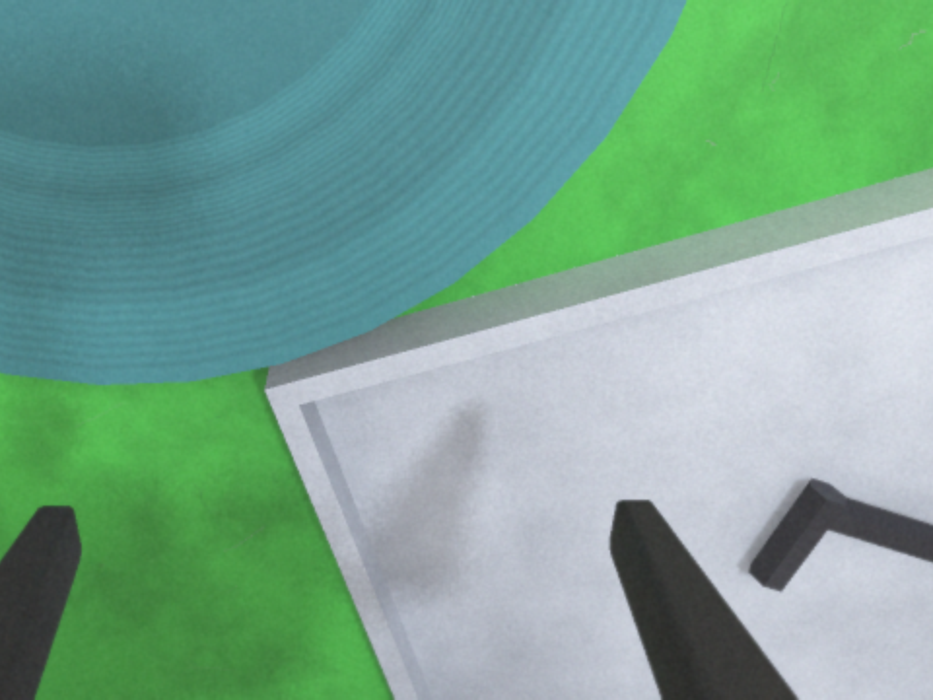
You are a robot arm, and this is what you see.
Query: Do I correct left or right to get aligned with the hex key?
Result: right
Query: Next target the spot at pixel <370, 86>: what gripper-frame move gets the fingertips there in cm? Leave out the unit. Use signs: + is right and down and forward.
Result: (0.5, -5.3, 6.3)
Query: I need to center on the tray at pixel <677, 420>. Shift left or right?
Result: right
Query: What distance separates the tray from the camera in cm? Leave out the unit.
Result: 21.3
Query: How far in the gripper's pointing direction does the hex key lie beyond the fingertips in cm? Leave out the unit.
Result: 4.9
